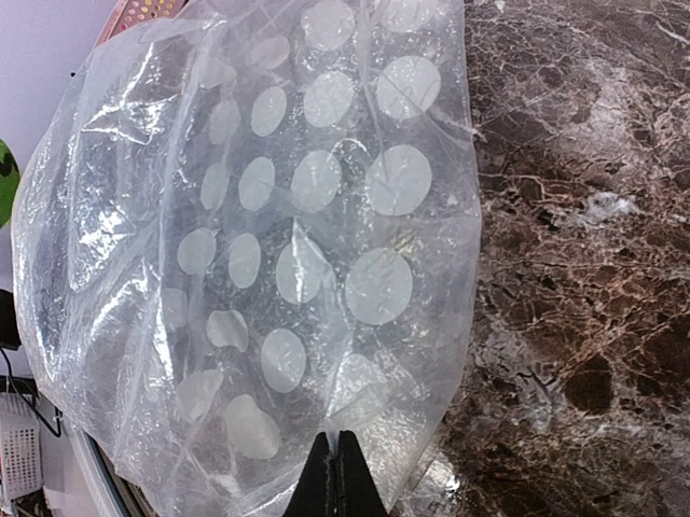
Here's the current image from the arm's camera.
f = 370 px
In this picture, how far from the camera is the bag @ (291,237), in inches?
6.3 in
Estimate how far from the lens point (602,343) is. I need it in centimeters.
8.7 cm
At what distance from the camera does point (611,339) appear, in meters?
0.086 m
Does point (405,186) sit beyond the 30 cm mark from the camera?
No
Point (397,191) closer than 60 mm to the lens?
No
